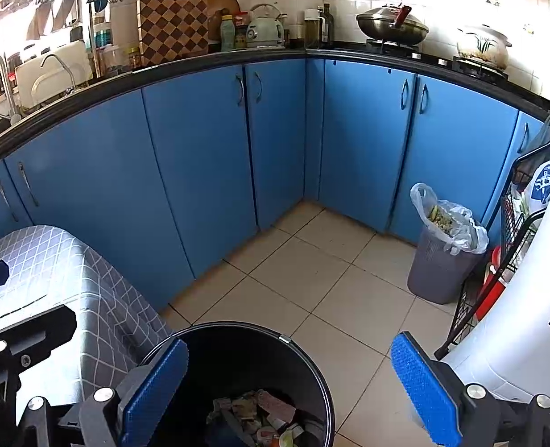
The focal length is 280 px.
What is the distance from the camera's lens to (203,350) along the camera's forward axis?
0.991 feet

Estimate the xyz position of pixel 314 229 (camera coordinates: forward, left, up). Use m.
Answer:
(1.240, -0.178, -0.024)

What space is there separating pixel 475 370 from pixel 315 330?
535 millimetres

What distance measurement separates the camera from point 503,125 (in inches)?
24.40

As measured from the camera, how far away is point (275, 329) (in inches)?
33.10

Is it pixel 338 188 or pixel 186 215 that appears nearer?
pixel 186 215

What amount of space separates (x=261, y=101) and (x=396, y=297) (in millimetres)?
853

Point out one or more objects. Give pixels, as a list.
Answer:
- black bin [312, 359]

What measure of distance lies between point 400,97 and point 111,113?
34.53 inches

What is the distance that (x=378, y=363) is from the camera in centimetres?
71.7

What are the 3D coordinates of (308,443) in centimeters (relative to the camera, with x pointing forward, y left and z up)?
(32.4, -4.8, -33.9)

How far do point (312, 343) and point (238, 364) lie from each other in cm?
51.3

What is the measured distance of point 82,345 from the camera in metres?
0.189

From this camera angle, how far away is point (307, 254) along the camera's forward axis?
1118 millimetres

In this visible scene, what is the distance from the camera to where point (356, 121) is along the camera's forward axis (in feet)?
3.247

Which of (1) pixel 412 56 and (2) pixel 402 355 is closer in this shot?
(2) pixel 402 355

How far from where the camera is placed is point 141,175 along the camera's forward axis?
25.88 inches

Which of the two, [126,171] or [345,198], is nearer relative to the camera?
[126,171]
